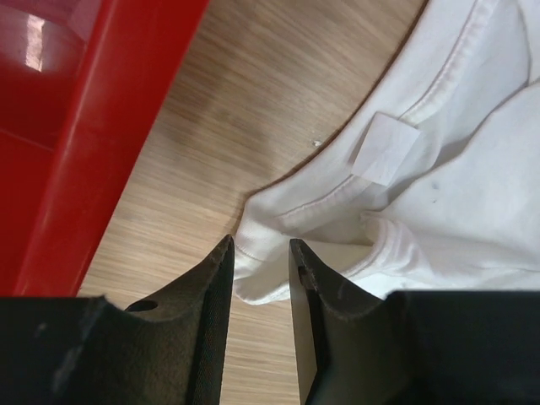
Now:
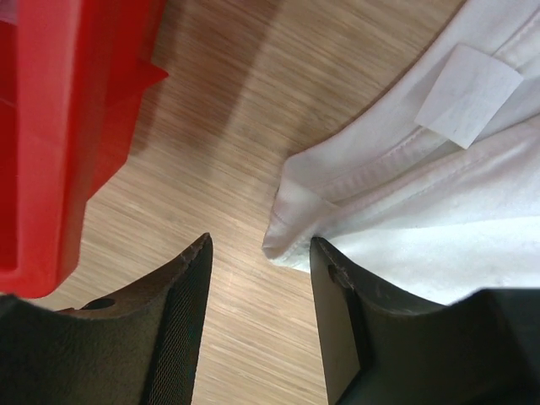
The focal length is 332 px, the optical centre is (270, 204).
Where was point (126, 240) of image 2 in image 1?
hidden
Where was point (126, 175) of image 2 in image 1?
hidden
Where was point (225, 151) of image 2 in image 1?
[201, 138]
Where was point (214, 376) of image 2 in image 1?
hidden
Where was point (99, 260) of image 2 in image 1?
hidden
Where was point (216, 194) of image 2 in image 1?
[186, 184]
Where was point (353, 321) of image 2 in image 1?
on the gripper
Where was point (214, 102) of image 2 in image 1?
[192, 85]
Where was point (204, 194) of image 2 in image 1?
[172, 186]
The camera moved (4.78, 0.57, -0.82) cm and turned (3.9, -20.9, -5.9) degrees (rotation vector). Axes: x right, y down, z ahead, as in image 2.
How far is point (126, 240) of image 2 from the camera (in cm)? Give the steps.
Same point in image 1: hidden, so can't triangulate
Estimated depth: about 20.4 cm
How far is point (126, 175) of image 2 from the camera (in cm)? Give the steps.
Same point in image 1: hidden, so can't triangulate
Estimated depth: about 17.7 cm
